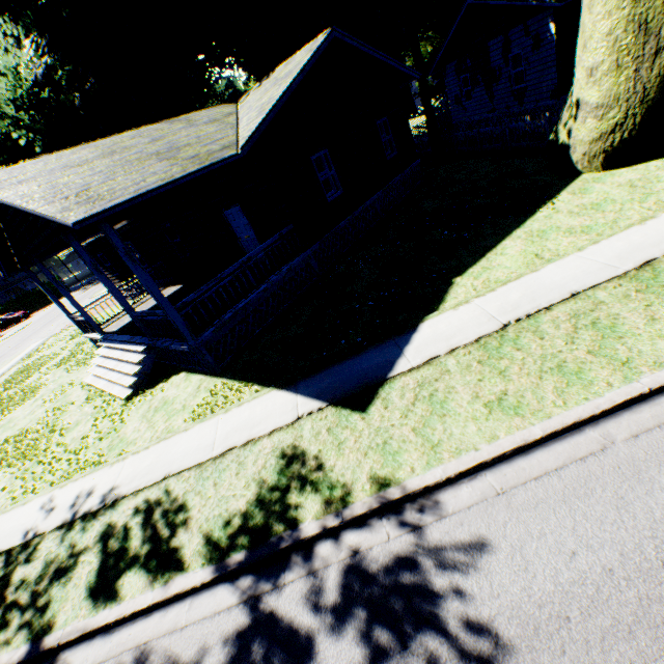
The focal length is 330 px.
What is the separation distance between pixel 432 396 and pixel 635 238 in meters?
5.22

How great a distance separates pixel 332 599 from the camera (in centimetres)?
356

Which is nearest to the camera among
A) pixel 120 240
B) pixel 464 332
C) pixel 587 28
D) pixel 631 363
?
pixel 631 363

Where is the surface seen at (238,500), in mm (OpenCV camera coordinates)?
(-1416, 2543, 5008)

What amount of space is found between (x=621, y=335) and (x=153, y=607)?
7260mm

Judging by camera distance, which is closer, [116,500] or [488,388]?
[488,388]

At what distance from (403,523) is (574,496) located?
1.82 m

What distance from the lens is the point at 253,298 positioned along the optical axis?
9602mm

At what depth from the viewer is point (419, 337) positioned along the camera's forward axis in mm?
6500

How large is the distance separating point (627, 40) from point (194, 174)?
10.9 metres

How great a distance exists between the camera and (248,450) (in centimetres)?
581

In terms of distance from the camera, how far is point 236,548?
14.3ft

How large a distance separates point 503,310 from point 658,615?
4.46 metres

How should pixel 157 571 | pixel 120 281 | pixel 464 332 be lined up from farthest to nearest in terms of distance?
pixel 120 281, pixel 464 332, pixel 157 571

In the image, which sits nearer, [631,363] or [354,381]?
[631,363]

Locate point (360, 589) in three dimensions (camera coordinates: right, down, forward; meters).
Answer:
(0.30, 2.74, 3.53)

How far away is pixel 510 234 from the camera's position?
868 cm

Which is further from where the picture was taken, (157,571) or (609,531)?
(157,571)

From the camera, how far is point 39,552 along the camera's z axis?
583 cm

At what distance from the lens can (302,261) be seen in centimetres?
1132

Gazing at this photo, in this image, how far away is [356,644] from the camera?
3166 millimetres

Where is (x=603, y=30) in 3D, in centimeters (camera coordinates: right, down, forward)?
(678, -753, 830)

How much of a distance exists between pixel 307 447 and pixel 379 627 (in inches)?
97.8
